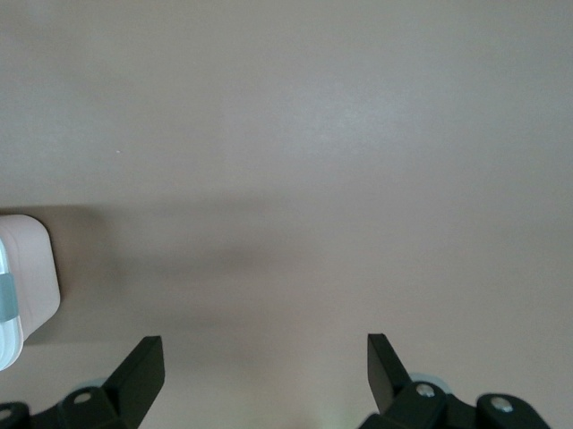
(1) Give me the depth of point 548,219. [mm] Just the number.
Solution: 604
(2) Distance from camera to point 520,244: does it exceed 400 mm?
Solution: yep
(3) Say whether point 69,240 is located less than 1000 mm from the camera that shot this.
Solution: yep
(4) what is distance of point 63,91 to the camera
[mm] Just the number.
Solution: 566
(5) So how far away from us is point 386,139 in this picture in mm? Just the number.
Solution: 580
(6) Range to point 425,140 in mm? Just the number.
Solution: 580
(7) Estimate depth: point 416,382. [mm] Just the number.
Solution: 113
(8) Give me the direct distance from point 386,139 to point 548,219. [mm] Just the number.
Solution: 323
